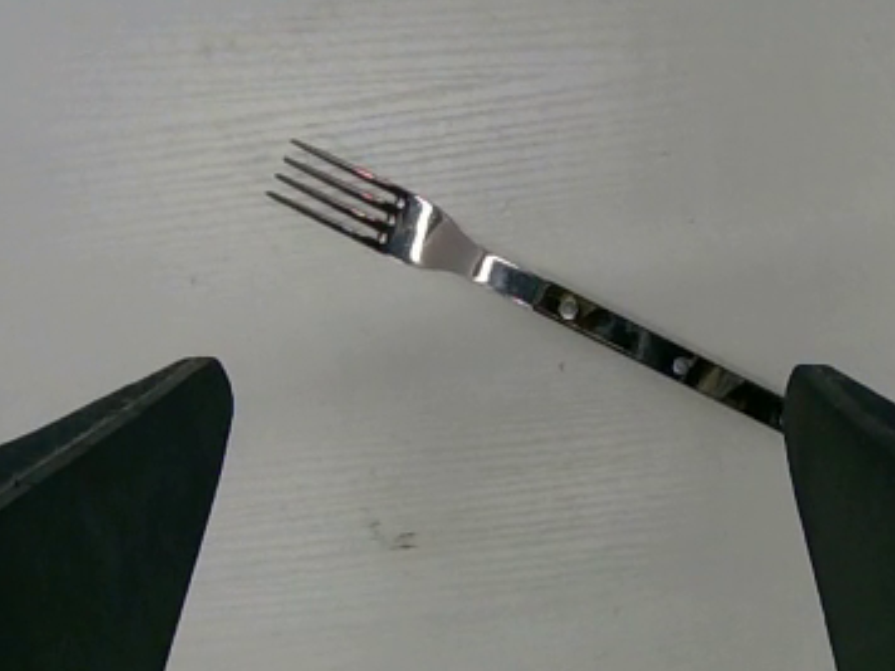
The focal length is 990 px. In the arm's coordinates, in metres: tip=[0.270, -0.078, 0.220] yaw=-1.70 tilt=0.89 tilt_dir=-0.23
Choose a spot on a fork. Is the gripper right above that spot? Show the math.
Fork: pixel (506, 265)
Where the gripper would land: (462, 317)
Gap right in the image ≈ 0.016 m
Gap up in the image ≈ 0.019 m
Image right, in the arm's axes = (cos(yaw), sin(yaw)) = (cos(-1.70), sin(-1.70)) = (-0.129, -0.992)
Image up, in the arm's axes = (-sin(yaw), cos(yaw)) = (0.992, -0.129)
Move = gap right × image right + gap up × image up = 0.016 × (-0.129, -0.992) + 0.019 × (0.992, -0.129) = (0.017, -0.018) m
Goal = tip + move = (0.270, -0.078) + (0.017, -0.018) = (0.287, -0.096) m
Length of the move = √(0.017² + (-0.018)²) = 0.025 m
Lined up (within 0.02 m)? 0.025 ≥ 0.02, so no
